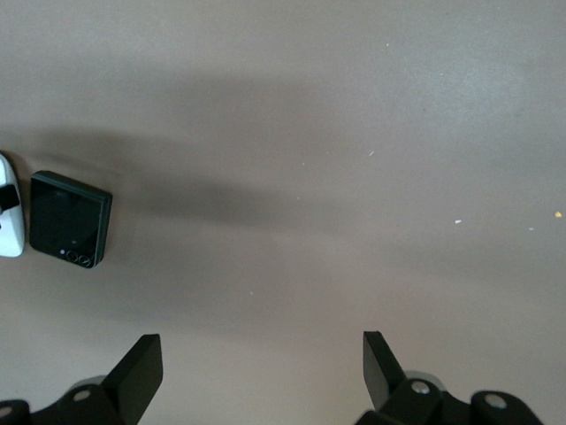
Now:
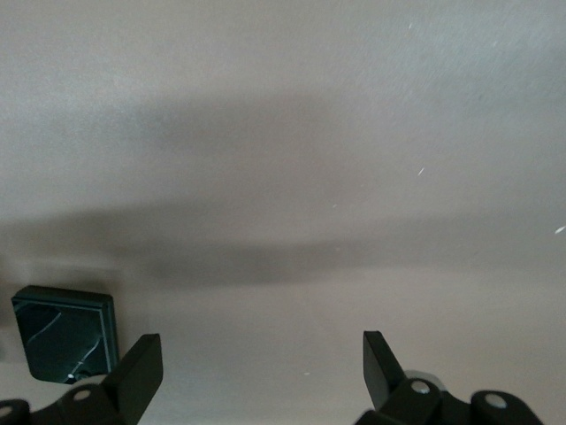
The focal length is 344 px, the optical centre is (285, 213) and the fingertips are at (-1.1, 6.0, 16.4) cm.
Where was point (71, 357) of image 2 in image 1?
[67, 236]
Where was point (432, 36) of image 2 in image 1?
[400, 56]
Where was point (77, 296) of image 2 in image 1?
[85, 187]
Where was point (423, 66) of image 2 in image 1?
[390, 76]
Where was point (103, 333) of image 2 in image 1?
[99, 221]
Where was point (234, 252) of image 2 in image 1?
[219, 184]
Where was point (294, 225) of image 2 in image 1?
[270, 172]
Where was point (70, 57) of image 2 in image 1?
out of view
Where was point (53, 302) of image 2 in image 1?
[65, 187]
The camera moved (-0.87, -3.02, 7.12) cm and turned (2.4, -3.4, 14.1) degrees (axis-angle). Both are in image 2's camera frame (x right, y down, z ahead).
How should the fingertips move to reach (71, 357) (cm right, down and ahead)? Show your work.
In image 1: (67, 236)
Lens distortion: small
Without the rotation = (67, 236) rotated by (-2.4, 3.4, -14.1) degrees = (106, 298)
Shift in y = 298 - 357 = -59 px
Pixels from centre = 298 - 213 = 85 px
Depth = (focal length × move down - pixels from centre × move ahead) / shift = (344 × (-3.02) - 85 × 7.12) / (-59) = (-1038.88 - 605.2) / (-59) = -1644.08 / (-59) = 27.9 cm
Right of the camera ≈ -17.7 cm
Down from the camera ≈ 11.8 cm
From the fingertips = (right, down, depth) - fingertips = (-17.7, 11.8, 27.9) - (-1.1, 6.0, 16.4) = (-16.6, 5.8, 11.5) cm
Between the fingers? no
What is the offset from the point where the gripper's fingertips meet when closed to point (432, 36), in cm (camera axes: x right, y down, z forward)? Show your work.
In image 1: (400, 56)
Lens distortion: small
Without the rotation = (400, 56) rotated by (-2.4, 3.4, -14.1) degrees = (380, 45)
Shift in x = 380 - 432 = -52 px
Pixels from centre = 380 - 285 = 95 px
Depth = (focal length × move right - pixels from centre × move ahead) / shift = (344 × (-0.87) - 95 × 7.12) / (-52) = (-299.28 - 676.4) / (-52) = -975.68 / (-52) = 18.8 cm
Right of the camera = (x - centre x) × depth / focal length = (432 - 285) × 18.8 / 344 = 8.0 cm
Down from the camera = (y - centre y) × depth / focal length = (36 - 213) × 18.8 / 344 = -9.7 cm
From the fingertips = (right, down, depth) - fingertips = (8.0, -9.7, 18.8) - (-1.1, 6.0, 16.4) = (9.1, -15.7, 2.4) cm
Between the fingers? no
